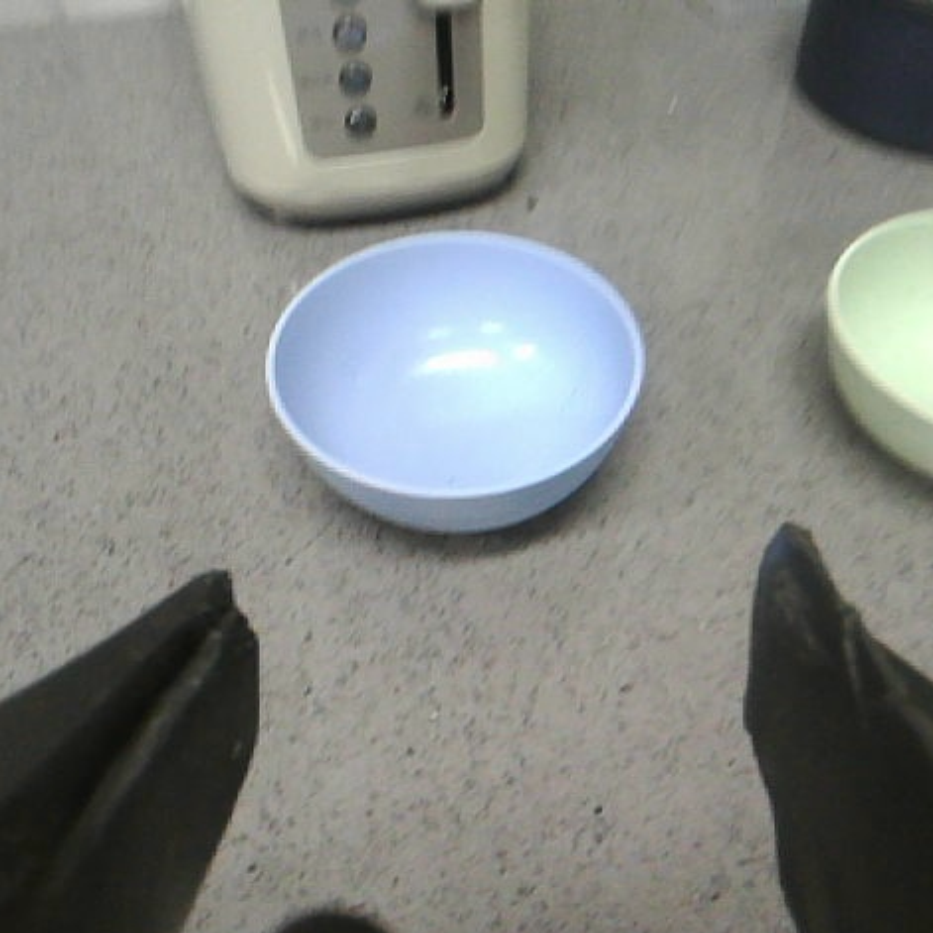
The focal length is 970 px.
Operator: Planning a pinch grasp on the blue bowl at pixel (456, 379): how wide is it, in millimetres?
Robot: 127 mm
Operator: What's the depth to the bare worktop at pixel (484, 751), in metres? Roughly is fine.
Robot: 0.30 m
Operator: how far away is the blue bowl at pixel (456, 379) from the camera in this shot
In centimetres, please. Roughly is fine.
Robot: 39 cm
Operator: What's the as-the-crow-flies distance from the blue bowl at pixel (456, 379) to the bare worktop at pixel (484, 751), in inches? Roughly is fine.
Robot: 6 in
